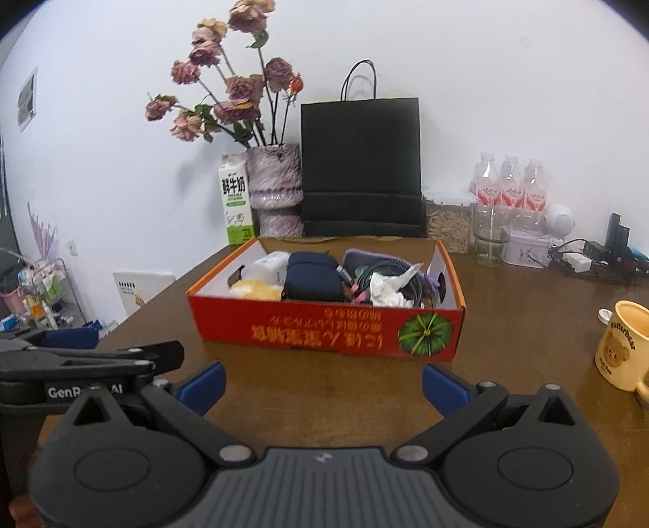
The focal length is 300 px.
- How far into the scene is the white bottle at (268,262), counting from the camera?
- Along the camera's viewing axis, the white bottle at (268,262) is 44.1cm out.
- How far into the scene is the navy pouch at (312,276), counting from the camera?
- Along the camera's viewing axis, the navy pouch at (312,276) is 36.6cm out.
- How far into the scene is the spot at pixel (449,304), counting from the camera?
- Along the camera's viewing axis, the spot at pixel (449,304) is 33.8cm out.
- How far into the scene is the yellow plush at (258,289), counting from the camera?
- Along the camera's viewing axis, the yellow plush at (258,289) is 37.8cm out.
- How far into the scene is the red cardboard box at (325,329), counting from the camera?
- Along the camera's viewing axis, the red cardboard box at (325,329) is 33.0cm out.
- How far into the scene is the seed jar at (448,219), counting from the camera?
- Along the camera's viewing axis, the seed jar at (448,219) is 57.7cm out.
